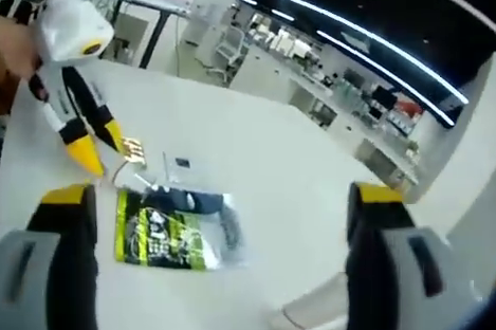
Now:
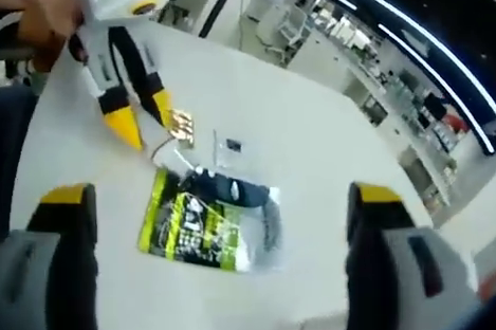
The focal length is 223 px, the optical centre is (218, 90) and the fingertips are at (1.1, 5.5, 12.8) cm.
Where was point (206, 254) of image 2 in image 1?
[176, 258]
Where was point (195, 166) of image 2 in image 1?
[151, 184]
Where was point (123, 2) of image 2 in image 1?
[74, 45]
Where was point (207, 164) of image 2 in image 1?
[161, 181]
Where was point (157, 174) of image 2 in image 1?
[119, 194]
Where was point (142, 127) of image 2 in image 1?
[100, 153]
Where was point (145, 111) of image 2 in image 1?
[100, 140]
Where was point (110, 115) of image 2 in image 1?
[72, 145]
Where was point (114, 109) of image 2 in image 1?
[75, 139]
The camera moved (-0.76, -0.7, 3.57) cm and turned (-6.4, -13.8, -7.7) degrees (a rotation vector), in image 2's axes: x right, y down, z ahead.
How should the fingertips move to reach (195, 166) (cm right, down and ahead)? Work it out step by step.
Match in image 1: (151, 184)
Lens distortion: too large to triangulate
Depth by eye ≈ 24.7 cm
Right of the camera ≈ -2.8 cm
Down from the camera ≈ 8.8 cm
Offset = (right, down, depth) - fingertips = (-2.8, 8.8, 24.7) - (1.1, 5.5, 12.8) = (-3.9, 3.3, 11.9) cm
Between the fingers? no
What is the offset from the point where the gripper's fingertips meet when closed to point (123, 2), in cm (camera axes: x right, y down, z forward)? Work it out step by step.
Match in image 1: (74, 45)
Lens distortion: too large to triangulate
Depth by eye ≈ 15.6 cm
Right of the camera ≈ -7.6 cm
Down from the camera ≈ -7.0 cm
Offset = (right, down, depth) - fingertips = (-7.6, -7.0, 15.6) - (1.1, 5.5, 12.8) = (-8.7, -12.5, 2.8) cm
Between the fingers? no
